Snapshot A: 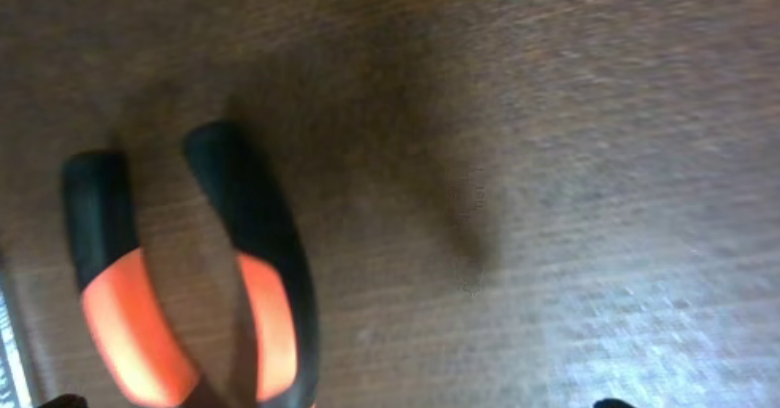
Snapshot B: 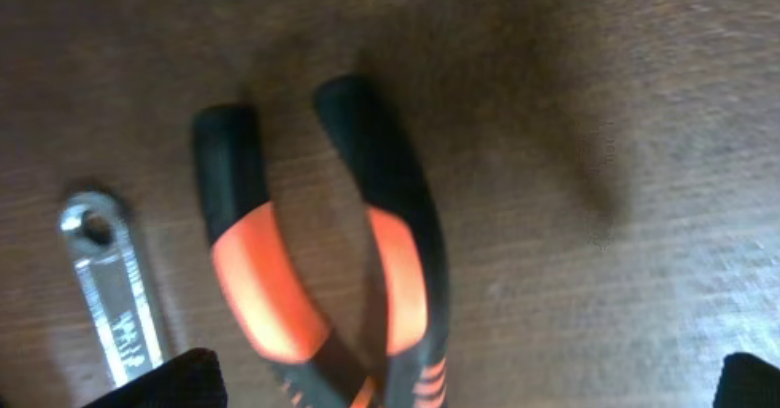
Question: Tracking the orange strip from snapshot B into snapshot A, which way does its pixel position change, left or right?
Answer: left

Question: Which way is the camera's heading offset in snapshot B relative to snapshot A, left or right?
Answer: left

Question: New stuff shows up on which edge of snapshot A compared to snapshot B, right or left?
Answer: right

